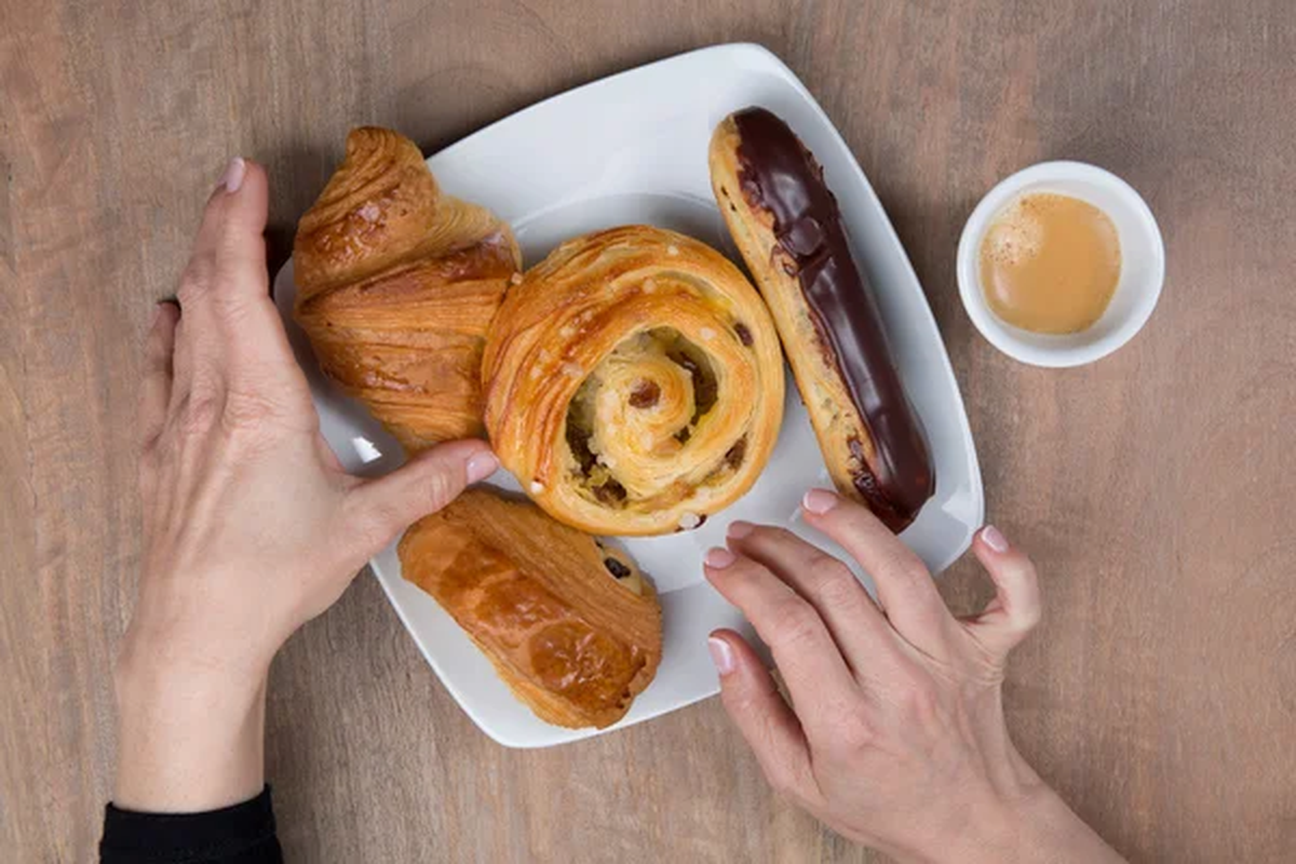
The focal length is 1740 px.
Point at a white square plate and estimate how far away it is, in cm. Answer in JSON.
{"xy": [664, 189], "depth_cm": 59.4}
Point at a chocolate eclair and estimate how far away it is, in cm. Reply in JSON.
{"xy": [824, 312], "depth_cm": 55.5}
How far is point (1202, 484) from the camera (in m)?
0.61
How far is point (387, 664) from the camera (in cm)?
62.3
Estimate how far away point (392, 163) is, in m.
0.56
